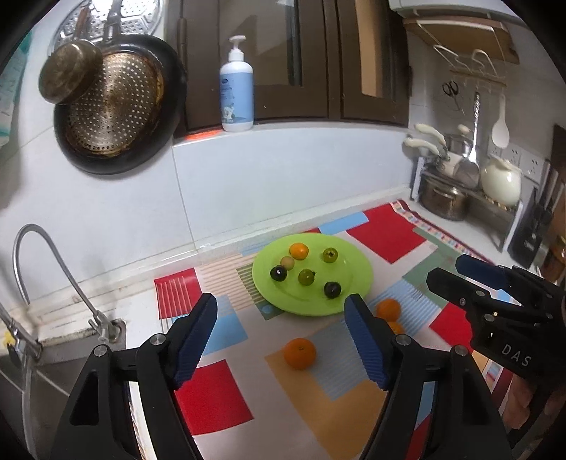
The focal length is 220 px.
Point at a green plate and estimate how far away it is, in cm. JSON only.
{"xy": [354, 283], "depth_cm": 34.8}
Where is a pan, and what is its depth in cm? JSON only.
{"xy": [117, 106], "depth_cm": 17.8}
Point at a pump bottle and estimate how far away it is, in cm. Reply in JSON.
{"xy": [236, 92], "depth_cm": 29.0}
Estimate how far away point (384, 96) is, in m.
0.505
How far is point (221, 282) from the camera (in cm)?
37.5
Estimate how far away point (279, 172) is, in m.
0.400
